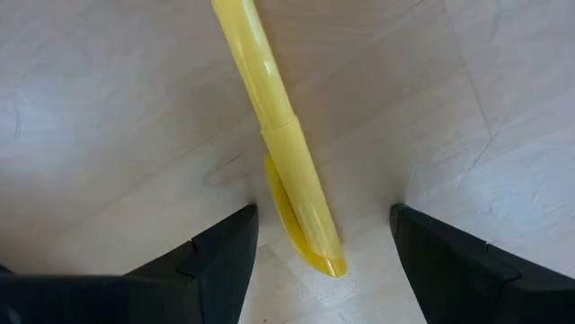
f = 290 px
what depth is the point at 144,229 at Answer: approx. 10.6 cm
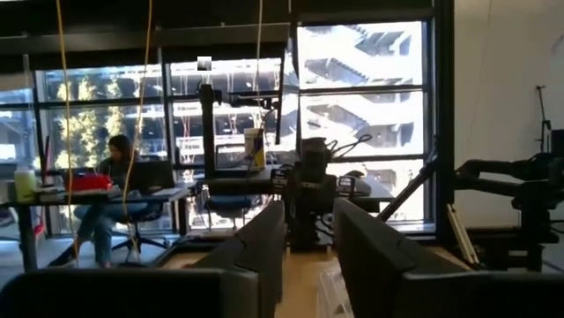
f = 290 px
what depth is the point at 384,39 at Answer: approx. 334.0 cm
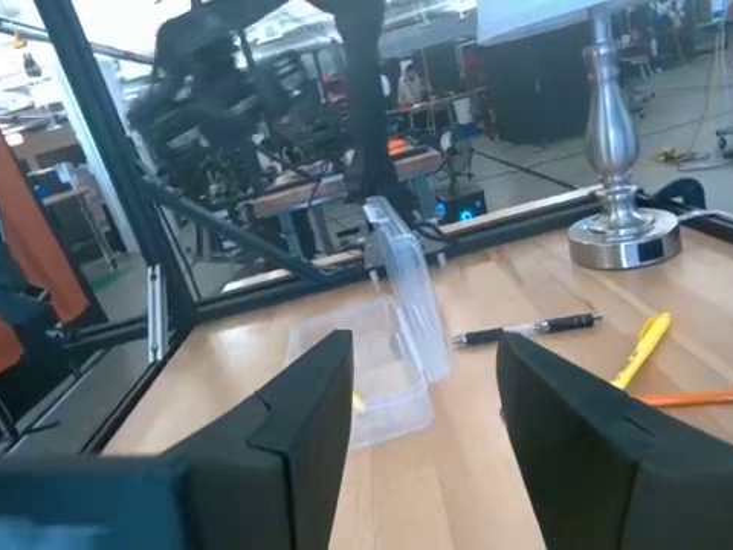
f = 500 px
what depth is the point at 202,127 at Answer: approx. 55.4 cm
